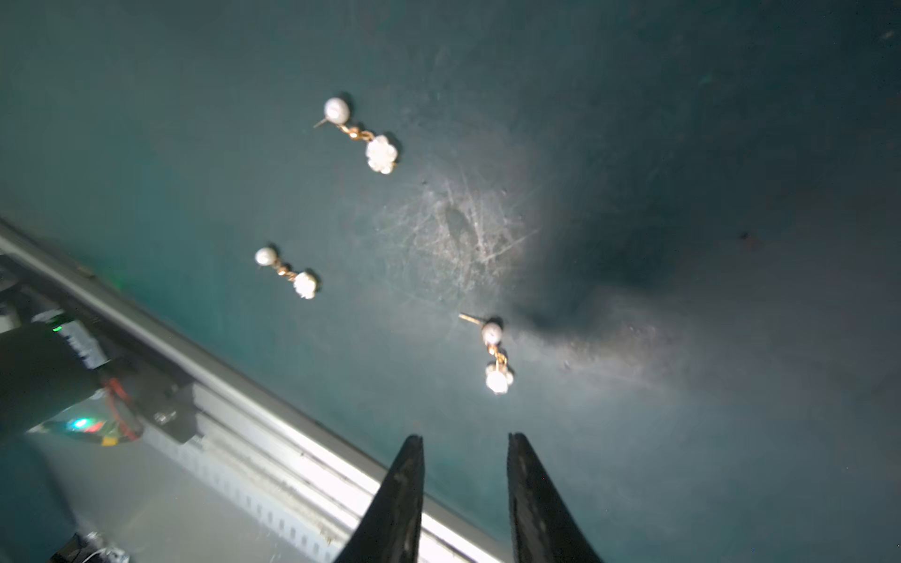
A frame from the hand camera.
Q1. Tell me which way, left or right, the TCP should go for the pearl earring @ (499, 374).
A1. right

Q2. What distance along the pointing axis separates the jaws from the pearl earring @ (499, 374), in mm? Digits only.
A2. 39

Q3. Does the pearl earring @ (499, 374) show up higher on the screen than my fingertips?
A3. yes

